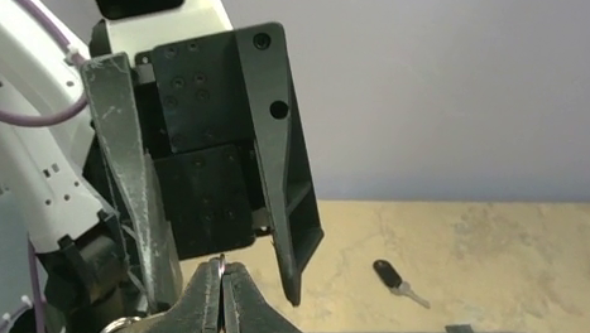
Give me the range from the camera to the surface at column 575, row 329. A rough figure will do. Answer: About 62 cm.
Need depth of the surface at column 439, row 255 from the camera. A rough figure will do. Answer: About 72 cm.
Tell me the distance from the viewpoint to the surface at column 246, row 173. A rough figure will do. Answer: About 25 cm.
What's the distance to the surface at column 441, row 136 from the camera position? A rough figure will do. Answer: About 79 cm.
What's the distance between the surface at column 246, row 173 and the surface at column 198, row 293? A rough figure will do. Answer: About 15 cm.
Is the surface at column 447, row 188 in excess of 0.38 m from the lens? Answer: Yes.
